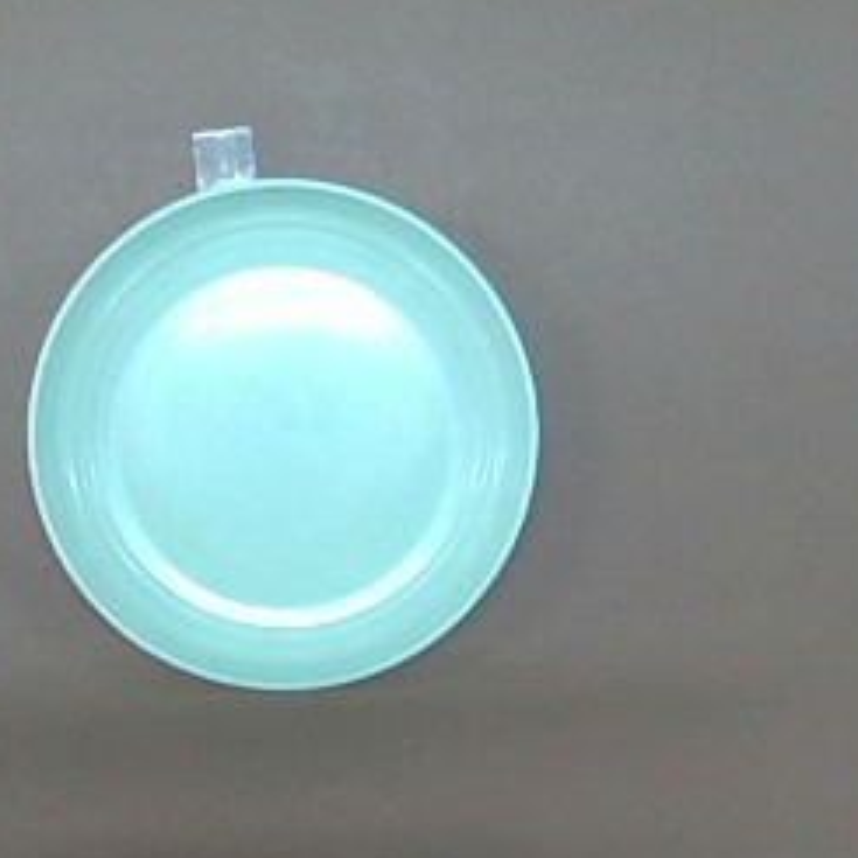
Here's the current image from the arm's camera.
Estimate the round pale mint-green plate seen at column 285, row 436's real width, not how big it looks in the image. In cm, please.
19.9 centimetres
What's the camera depth reading for the round pale mint-green plate seen at column 285, row 436? In cm, please.
54.4 centimetres
